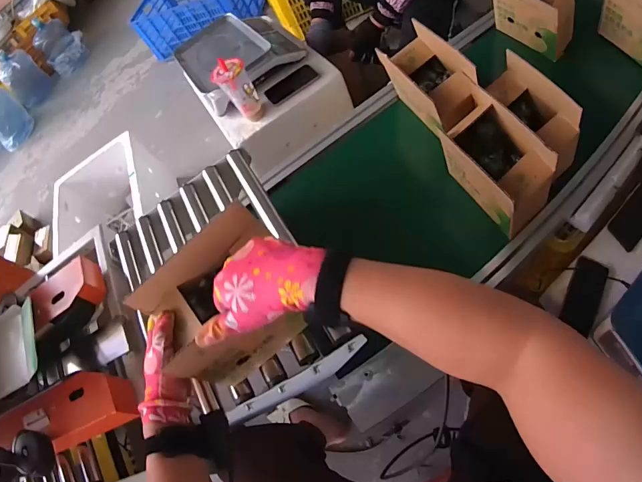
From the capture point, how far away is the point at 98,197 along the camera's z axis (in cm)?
145.0

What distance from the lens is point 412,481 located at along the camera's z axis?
0.931m

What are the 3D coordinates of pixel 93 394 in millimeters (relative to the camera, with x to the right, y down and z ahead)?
(-329, 241, 518)

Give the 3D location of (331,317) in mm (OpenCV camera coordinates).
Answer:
(9, 62, 330)

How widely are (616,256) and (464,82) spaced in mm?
475

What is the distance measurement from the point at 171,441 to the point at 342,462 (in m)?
0.698

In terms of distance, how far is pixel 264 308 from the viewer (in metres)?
0.355

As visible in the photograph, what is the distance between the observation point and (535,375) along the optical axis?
0.829ft

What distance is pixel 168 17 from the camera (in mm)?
2034

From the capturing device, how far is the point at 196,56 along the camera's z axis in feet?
3.961

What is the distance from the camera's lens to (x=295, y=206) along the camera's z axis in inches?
35.80

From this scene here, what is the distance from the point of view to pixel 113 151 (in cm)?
140.6

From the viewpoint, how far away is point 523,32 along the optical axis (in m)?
0.844

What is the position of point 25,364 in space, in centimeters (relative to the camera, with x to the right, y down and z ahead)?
(-45.8, 21.4, 51.1)
